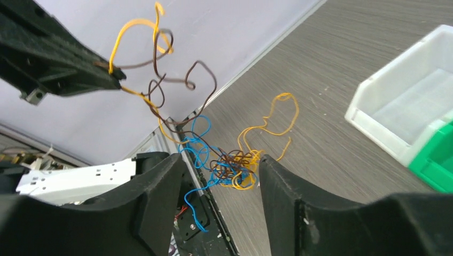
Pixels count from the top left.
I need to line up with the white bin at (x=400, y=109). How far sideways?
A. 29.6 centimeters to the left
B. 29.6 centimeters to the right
B
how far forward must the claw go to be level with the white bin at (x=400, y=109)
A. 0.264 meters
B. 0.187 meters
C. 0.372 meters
B
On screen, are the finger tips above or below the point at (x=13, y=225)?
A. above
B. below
A
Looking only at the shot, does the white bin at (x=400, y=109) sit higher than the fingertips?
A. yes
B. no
A
